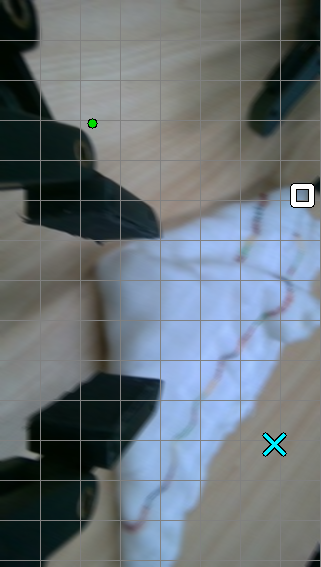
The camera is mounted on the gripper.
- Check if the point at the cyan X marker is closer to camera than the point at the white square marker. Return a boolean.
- False
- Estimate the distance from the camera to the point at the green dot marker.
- The camera is separated from the point at the green dot marker by 14.5cm.
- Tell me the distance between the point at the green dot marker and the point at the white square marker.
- Measured point to point, the point at the green dot marker and the point at the white square marker are 14.5cm apart.
